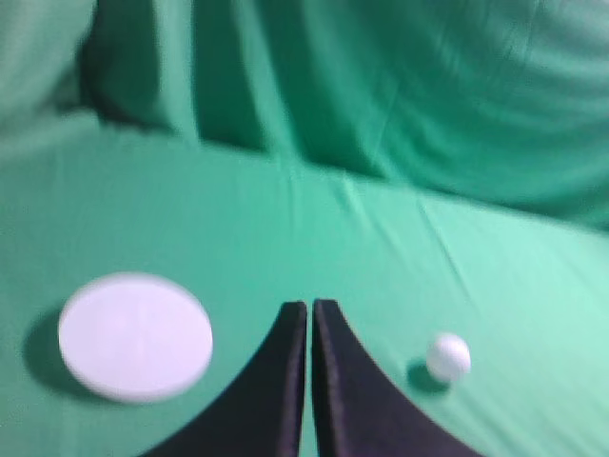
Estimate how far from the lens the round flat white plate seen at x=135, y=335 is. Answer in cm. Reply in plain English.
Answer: The camera sees the round flat white plate seen at x=135, y=335 at a depth of 38cm.
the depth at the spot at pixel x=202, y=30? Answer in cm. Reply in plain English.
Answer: The spot at pixel x=202, y=30 has a depth from the camera of 66cm.
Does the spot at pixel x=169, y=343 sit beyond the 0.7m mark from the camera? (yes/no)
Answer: No
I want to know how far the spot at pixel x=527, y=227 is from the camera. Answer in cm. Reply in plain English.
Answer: The camera sees the spot at pixel x=527, y=227 at a depth of 80cm.
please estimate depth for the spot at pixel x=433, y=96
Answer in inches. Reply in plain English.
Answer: The estimated depth of the spot at pixel x=433, y=96 from the camera is 29in.
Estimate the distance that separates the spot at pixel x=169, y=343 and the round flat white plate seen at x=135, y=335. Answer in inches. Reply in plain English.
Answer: The round flat white plate seen at x=135, y=335 lies at a distance from the spot at pixel x=169, y=343 of about 1in.
